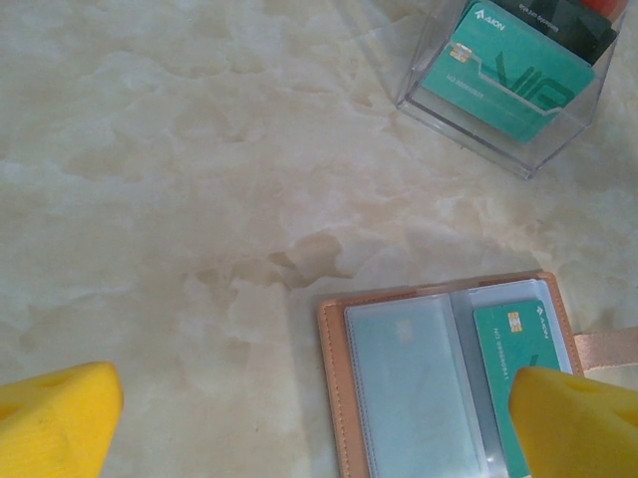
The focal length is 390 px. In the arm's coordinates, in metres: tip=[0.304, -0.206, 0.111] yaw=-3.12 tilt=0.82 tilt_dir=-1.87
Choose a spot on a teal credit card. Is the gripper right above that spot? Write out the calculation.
Teal credit card: at (499, 70)
Spot straight below the gripper: (246, 376)
Gap right in the picture ≈ 0.135 m
Gap up in the picture ≈ 0.176 m
Picture right, in the arm's axes = (cos(yaw), sin(yaw)) = (cos(-3.12), sin(-3.12)) = (-1.000, -0.022)
Picture up, in the arm's axes = (-sin(yaw), cos(yaw)) = (0.022, -1.000)
Move = gap right * picture right + gap up * picture up = 0.135 * (-1.000, -0.022) + 0.176 * (0.022, -1.000) = (-0.131, -0.179) m
Target = tip + move = (0.304, -0.206) + (-0.131, -0.179) = (0.173, -0.385) m
Length of the move = sqrt((-0.131)^2 + (-0.179)^2) = 0.222 m
Lined up (within 0.02 m)? 0.222 >= 0.02, so no
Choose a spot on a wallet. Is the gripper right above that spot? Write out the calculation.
Wallet: at (415, 375)
Spot straight below the gripper: (246, 376)
Gap right in the picture ≈ 0.082 m
Gap up in the picture ≈ 0.000 m
Picture right, in the arm's axes = (cos(yaw), sin(yaw)) = (cos(-3.12), sin(-3.12)) = (-1.000, -0.022)
Picture up, in the arm's axes = (-sin(yaw), cos(yaw)) = (0.022, -1.000)
Move = gap right * picture right + gap up * picture up = 0.082 * (-1.000, -0.022) + 0.000 * (0.022, -1.000) = (-0.082, -0.002) m
Target = tip + move = (0.304, -0.206) + (-0.082, -0.002) = (0.222, -0.208) m
Length of the move = sqrt((-0.082)^2 + (-0.002)^2) = 0.082 m
Lined up (within 0.02 m)? 0.082 >= 0.02, so no
